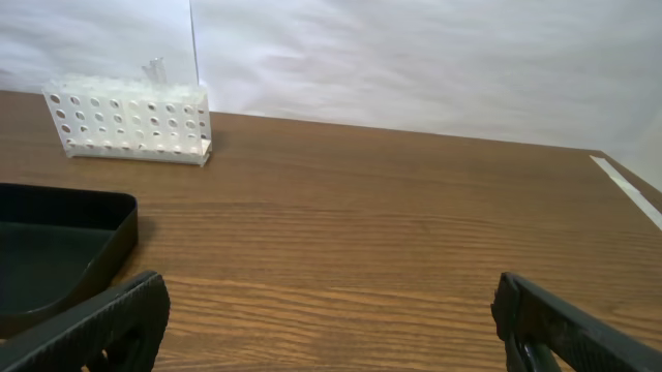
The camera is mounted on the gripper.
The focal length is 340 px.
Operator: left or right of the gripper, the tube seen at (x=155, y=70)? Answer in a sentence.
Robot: For alignment with the tube seen at (x=155, y=70), the direction of travel is left.
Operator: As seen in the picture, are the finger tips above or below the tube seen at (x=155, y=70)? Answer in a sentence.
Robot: The finger tips appear below the tube seen at (x=155, y=70) in the picture.
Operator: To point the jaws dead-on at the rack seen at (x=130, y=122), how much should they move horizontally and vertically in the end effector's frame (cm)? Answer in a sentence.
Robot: The alignment correction needed for the rack seen at (x=130, y=122) in the gripper's own frame is 25.9 cm left and 5.4 cm down.
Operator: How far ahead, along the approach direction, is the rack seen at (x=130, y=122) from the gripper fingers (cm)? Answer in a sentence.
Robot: To be level with the rack seen at (x=130, y=122), the gripper must still advance 34.0 cm.
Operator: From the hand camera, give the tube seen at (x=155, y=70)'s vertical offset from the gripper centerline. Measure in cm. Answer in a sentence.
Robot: Seen from the wrist camera, the tube seen at (x=155, y=70) sits off the gripper axis vertically, at 0.5 cm up.
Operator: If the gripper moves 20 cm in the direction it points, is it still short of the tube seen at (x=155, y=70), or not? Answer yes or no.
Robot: yes
